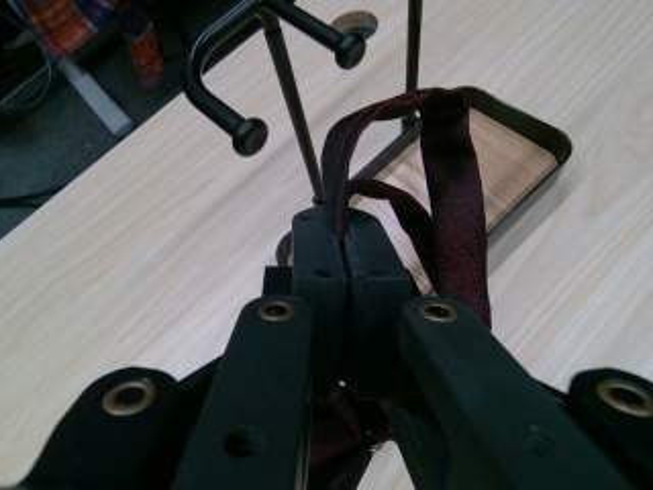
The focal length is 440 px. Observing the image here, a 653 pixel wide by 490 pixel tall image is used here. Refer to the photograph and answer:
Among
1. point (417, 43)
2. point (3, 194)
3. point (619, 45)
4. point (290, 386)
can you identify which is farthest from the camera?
point (3, 194)

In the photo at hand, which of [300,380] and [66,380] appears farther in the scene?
[66,380]

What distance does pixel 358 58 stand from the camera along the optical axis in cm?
15.5

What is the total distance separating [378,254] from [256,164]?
0.994ft

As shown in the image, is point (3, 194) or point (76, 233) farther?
point (3, 194)

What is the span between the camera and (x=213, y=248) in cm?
35.0

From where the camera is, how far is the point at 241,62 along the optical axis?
1.466ft

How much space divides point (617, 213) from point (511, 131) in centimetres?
9.1

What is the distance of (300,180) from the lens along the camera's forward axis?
36.4cm

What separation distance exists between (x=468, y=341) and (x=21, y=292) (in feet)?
1.346

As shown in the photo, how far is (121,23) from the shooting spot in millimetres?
1087

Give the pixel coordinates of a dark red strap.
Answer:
[451,174]

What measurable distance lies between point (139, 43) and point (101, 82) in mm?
455

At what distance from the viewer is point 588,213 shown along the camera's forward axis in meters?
0.308

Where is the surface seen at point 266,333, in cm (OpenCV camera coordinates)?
(-1.0, 1.4, 7.1)

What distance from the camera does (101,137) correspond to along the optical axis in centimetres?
135.9

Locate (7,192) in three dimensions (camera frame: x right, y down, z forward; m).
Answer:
(-1.003, -0.163, 1.328)

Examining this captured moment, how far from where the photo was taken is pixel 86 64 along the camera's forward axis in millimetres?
1548
